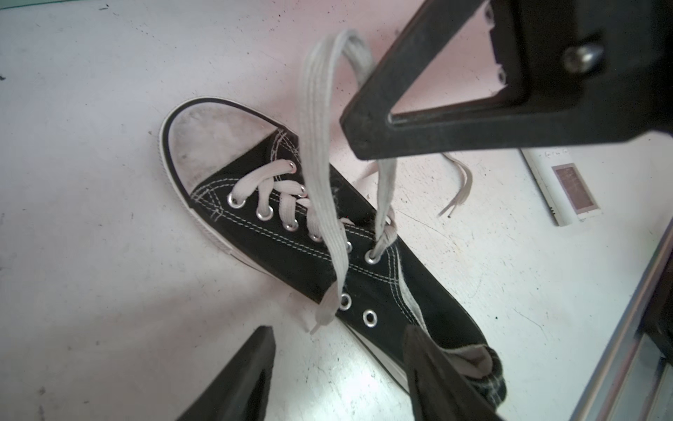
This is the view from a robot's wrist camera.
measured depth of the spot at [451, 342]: 0.145 m
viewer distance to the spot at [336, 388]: 0.149 m
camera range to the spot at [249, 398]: 0.075 m
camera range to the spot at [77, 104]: 0.162 m
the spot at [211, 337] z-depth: 0.141 m
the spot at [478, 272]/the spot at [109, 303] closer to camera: the spot at [109, 303]
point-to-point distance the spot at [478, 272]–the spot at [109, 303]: 0.258 m
